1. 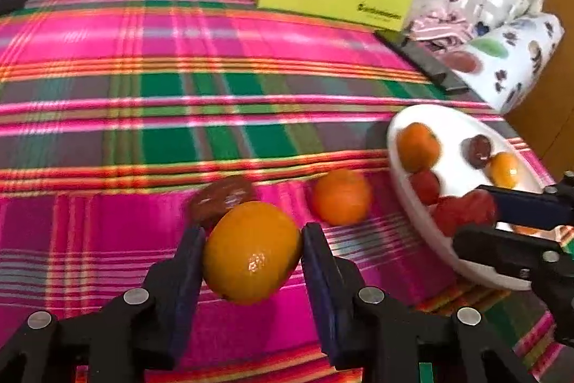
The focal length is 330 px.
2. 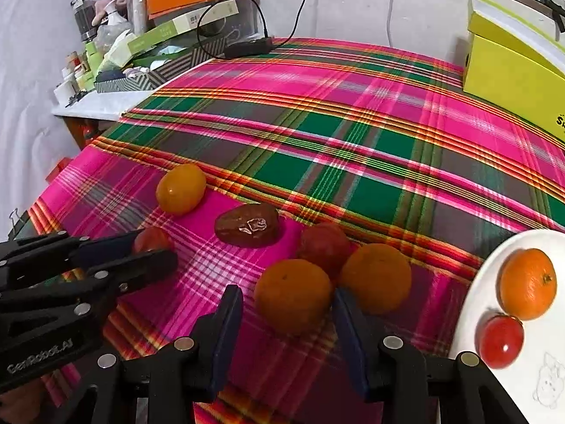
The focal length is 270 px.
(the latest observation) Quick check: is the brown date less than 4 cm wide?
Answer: yes
